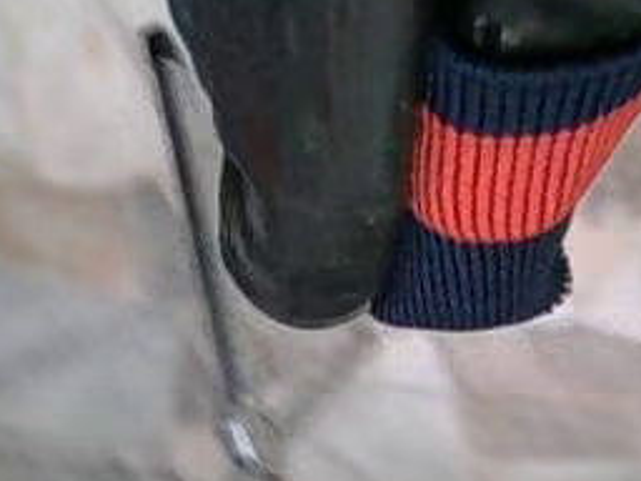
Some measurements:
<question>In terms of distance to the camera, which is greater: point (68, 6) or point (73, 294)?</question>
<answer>Point (73, 294)</answer>
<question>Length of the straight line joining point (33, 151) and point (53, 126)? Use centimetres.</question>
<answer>3.7 cm</answer>
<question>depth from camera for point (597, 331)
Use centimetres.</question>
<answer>110.7 cm</answer>
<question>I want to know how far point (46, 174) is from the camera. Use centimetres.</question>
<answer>102.3 cm</answer>
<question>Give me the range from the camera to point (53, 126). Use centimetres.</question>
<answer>98.8 cm</answer>
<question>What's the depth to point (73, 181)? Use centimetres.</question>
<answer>102.8 cm</answer>
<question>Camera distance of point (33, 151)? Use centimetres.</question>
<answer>100.6 cm</answer>
